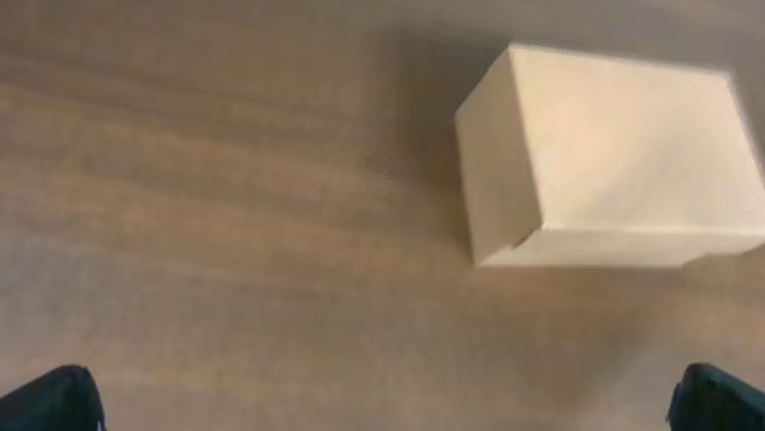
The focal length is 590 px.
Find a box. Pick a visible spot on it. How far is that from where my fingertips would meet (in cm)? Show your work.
Where the fingertips would meet: at (388, 394), depth ≈ 9.5 cm
Box: at (615, 174), depth ≈ 39.0 cm
Ahead = object depth - fingertip depth = 39.0 - 9.5 = 29.5 cm
Right of the fingertips ≈ 14.8 cm
Down from the fingertips ≈ -4.1 cm
Total distance = √(ahead² + right² + down²) = √(29.5² + 14.8² + (-4.1)²) = 33.3 cm
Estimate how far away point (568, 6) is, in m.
0.59
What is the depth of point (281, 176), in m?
0.43
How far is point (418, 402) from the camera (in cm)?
39.7
